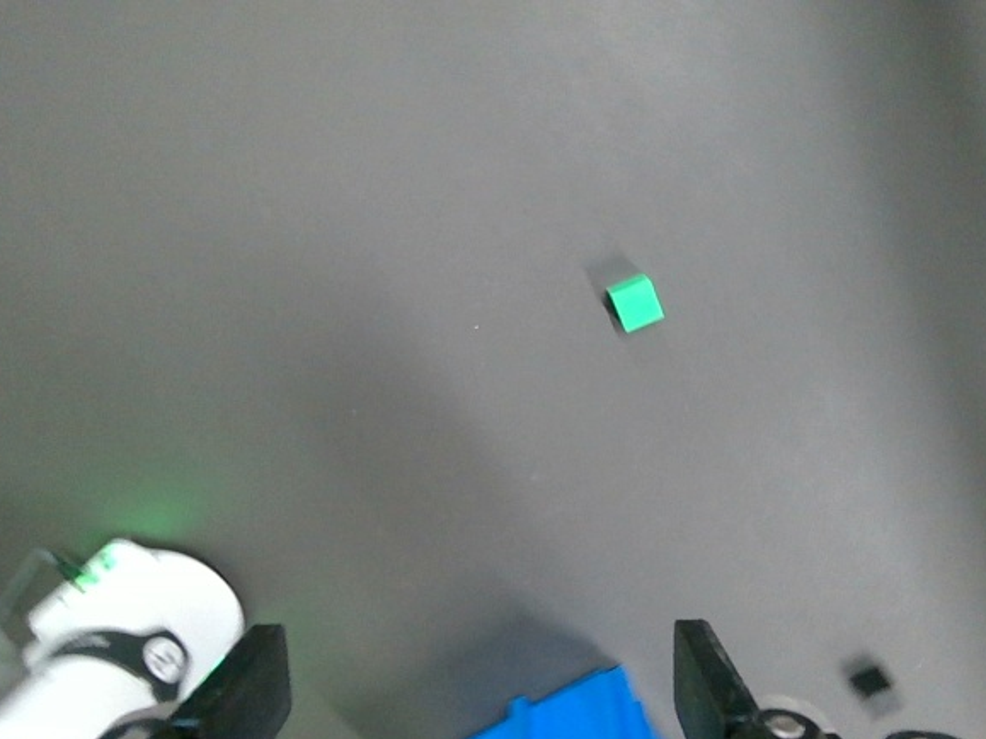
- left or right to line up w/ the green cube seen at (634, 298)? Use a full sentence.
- Relative to the end effector, the green cube seen at (634, 298) falls on the right.
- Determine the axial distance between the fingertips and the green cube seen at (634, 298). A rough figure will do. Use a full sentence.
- The forward distance from the fingertips along the tool axis to the green cube seen at (634, 298) is 41 cm.
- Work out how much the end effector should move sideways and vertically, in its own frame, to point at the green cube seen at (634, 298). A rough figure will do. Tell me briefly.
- It's 10 cm to the right and 13 cm up.
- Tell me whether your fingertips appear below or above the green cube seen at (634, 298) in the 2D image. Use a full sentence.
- In the 2D image, the fingertips are below the green cube seen at (634, 298).
